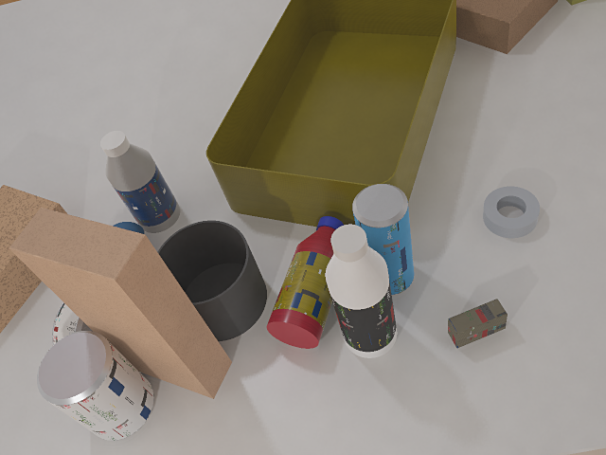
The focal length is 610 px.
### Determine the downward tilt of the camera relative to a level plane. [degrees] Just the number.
52

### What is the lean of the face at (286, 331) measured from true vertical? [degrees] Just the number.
0

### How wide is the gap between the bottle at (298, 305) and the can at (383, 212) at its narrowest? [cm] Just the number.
2.2

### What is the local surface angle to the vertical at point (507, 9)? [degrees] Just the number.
90

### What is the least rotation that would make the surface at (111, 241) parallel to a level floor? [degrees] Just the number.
0

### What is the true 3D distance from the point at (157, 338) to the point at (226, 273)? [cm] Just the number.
20.2

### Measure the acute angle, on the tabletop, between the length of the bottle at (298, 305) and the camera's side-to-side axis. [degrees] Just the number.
72

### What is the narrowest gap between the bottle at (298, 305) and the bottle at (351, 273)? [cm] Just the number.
1.5

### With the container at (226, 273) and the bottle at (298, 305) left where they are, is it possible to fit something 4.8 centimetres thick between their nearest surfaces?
Nope

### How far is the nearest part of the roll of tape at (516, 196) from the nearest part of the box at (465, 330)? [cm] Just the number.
9.8

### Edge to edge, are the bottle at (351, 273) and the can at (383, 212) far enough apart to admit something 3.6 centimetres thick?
Nope

